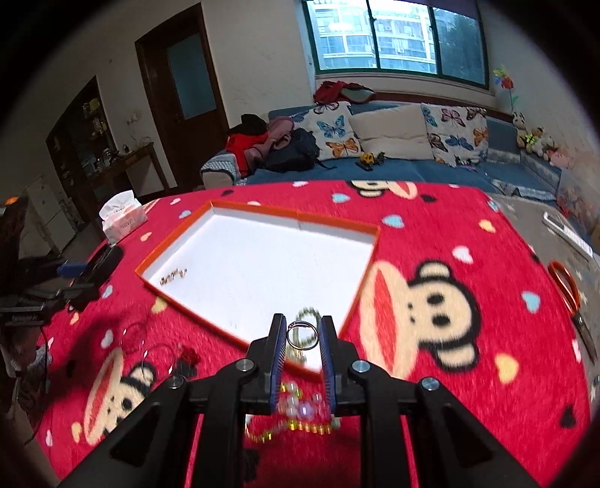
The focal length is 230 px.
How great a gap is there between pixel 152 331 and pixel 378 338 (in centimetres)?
26.7

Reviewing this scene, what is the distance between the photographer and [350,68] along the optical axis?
1.80 m

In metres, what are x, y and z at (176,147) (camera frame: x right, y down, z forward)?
(-1.421, -1.277, 2.130)

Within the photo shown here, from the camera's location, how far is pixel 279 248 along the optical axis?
1.034ft

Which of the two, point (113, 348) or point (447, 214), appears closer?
point (113, 348)

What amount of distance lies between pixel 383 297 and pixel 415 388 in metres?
0.18

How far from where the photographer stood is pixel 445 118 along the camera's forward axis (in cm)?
122.6

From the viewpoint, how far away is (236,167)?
51.93 inches

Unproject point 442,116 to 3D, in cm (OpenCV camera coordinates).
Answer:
(105.6, -106.9, 122.9)

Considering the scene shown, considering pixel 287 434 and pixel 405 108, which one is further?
pixel 405 108

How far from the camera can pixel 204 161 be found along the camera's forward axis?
2319mm

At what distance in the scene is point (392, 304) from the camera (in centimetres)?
22.8

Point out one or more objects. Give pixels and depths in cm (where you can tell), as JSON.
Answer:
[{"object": "red monkey-print blanket", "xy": [431, 233], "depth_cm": 29.2}, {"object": "red charm", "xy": [188, 355], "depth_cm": 21.2}, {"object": "orange tray", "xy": [188, 304]}, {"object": "hoops", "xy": [150, 349]}, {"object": "small gold chain", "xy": [173, 278]}, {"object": "silver ring", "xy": [302, 336]}]

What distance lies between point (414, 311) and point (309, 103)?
6.522 ft

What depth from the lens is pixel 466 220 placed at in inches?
11.85

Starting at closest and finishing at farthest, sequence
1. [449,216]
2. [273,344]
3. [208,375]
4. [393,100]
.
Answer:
[273,344] < [208,375] < [449,216] < [393,100]

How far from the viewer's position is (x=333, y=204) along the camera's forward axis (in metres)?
0.38

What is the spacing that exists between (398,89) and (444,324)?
2.51 metres
